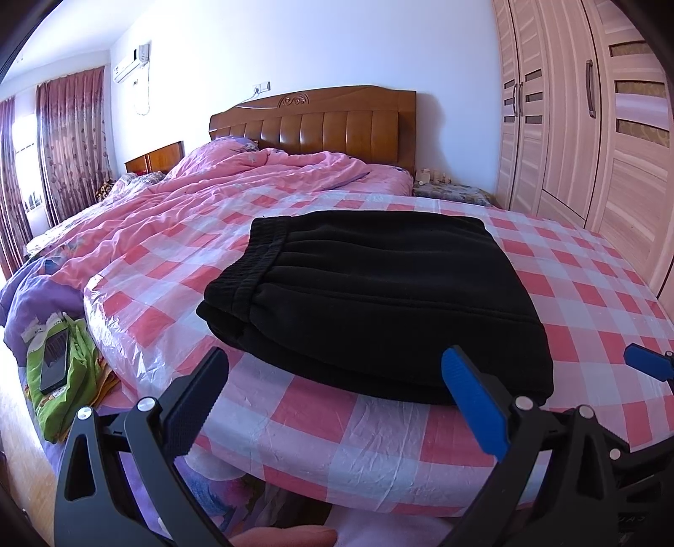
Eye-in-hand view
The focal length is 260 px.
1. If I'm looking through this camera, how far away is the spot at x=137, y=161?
2.42 meters
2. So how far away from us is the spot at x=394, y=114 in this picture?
1.44 meters
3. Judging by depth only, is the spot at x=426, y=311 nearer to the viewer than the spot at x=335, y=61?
yes
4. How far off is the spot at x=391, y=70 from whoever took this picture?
1.36 meters
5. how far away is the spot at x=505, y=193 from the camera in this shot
1.33 meters
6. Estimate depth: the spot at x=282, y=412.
0.18 meters
